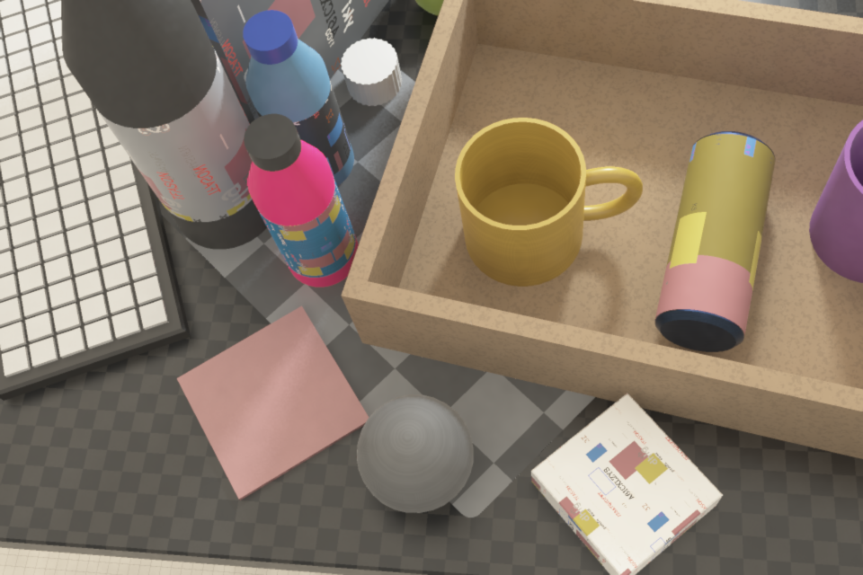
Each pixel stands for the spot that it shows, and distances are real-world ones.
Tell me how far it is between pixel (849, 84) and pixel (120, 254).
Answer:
506 mm
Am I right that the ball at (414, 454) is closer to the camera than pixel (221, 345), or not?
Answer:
yes
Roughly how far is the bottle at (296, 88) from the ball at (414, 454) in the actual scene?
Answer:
233 mm
